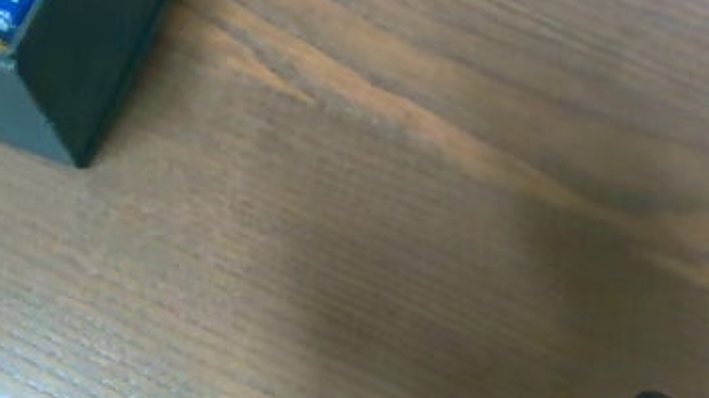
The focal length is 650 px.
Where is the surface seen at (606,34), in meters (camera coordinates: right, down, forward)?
(0.111, -0.073, 0.297)

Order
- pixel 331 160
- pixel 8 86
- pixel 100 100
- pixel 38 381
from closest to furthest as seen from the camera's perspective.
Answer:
pixel 8 86 → pixel 38 381 → pixel 100 100 → pixel 331 160

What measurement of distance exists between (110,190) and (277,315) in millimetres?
79

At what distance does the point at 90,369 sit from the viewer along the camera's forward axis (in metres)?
0.216

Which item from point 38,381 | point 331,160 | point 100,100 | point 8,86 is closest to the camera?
point 8,86

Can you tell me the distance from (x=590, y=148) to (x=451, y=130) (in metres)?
0.059

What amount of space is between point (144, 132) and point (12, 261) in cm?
6.8

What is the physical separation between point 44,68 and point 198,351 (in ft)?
0.351

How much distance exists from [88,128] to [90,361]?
0.084 meters

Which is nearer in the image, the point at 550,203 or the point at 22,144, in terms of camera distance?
the point at 22,144

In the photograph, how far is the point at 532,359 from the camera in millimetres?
243

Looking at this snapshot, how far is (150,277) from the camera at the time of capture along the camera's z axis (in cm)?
22.9

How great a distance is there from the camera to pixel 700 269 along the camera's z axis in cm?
26.7

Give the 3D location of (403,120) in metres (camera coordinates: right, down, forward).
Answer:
(0.019, -0.032, 0.267)

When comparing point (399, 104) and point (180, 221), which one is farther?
point (399, 104)

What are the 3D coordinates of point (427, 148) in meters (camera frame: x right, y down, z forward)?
(0.029, -0.020, 0.264)

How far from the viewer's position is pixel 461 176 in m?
0.263

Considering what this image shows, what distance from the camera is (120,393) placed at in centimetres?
21.5

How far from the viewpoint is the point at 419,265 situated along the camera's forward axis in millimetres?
248

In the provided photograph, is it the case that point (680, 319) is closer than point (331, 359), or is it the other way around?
point (331, 359)

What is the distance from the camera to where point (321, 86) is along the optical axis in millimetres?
266

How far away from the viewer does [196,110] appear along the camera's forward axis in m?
0.253

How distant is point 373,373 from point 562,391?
7.0 centimetres
